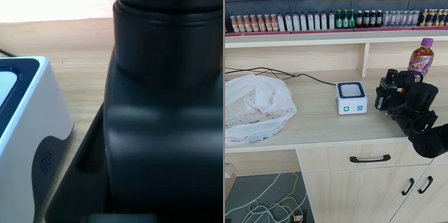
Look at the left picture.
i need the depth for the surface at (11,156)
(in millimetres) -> ~120 mm.
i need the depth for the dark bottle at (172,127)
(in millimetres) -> ~57 mm.
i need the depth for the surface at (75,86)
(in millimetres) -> ~266 mm.
